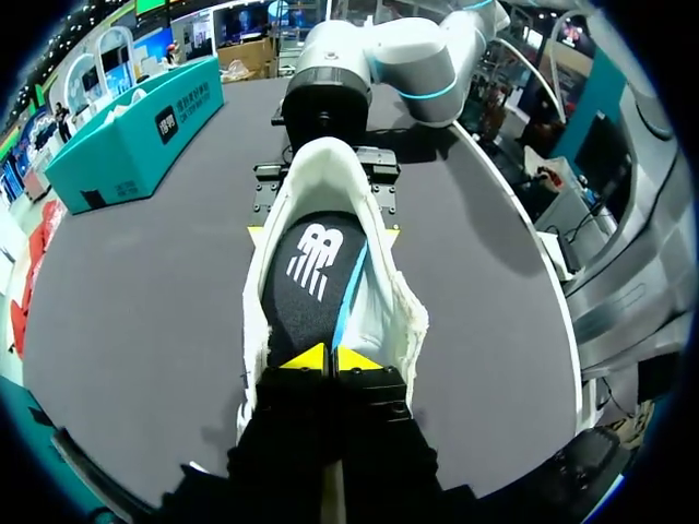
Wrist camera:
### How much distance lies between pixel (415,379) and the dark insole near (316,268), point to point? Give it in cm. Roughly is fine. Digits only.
13

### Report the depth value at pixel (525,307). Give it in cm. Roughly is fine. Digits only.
21

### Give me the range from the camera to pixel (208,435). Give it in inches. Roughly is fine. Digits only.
5

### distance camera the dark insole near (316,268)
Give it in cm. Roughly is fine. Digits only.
14

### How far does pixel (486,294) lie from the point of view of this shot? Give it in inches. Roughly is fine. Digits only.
9

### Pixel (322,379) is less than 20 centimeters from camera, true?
Yes.

